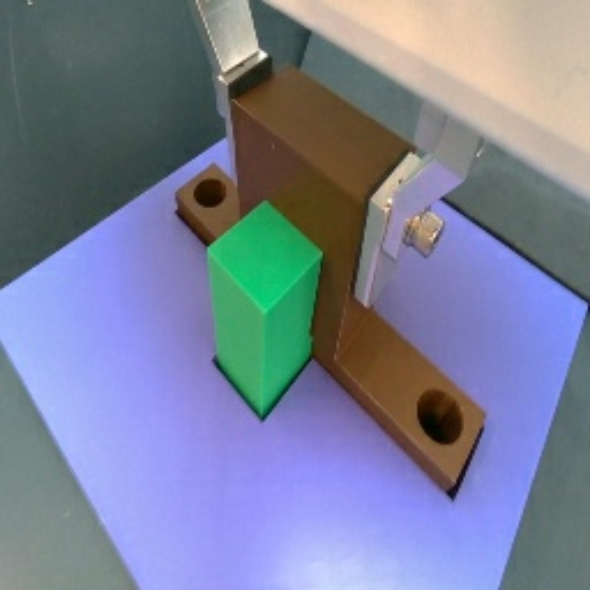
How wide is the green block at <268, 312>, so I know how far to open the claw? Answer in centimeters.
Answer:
~4.0 cm
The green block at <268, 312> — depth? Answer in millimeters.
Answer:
~119 mm
